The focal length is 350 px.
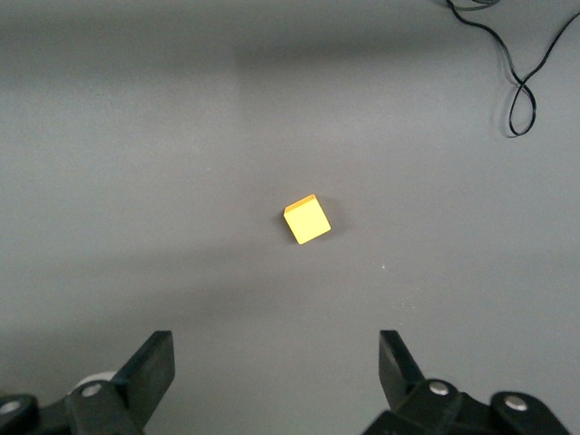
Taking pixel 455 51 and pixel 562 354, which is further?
pixel 562 354

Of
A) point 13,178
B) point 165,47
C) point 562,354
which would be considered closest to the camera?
point 165,47

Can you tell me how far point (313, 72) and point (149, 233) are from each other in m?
0.347

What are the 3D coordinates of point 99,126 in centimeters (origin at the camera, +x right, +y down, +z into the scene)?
(-28.6, -13.7, 51.4)

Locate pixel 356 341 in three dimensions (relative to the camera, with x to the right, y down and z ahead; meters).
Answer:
(0.107, 0.205, 0.585)

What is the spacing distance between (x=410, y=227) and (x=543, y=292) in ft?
0.817

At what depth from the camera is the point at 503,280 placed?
0.562m

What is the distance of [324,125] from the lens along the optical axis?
1.684ft

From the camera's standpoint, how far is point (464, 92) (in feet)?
1.651

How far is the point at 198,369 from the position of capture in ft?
1.956

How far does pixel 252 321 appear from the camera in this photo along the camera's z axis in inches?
22.74

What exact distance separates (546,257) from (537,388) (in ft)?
0.781

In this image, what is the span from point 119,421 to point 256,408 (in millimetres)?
599

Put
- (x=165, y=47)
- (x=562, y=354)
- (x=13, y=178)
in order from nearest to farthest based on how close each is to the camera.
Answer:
(x=165, y=47), (x=13, y=178), (x=562, y=354)

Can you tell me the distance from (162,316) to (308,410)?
0.302 meters

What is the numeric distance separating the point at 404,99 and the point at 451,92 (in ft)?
0.225

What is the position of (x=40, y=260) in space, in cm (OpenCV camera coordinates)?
(-40.4, 6.7, 55.7)

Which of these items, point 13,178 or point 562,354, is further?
point 562,354

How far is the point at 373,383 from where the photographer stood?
60.2 centimetres

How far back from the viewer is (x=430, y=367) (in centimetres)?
59.5

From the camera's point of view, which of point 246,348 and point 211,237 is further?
point 246,348

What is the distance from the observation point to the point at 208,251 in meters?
0.553

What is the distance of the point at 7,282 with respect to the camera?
0.564 m
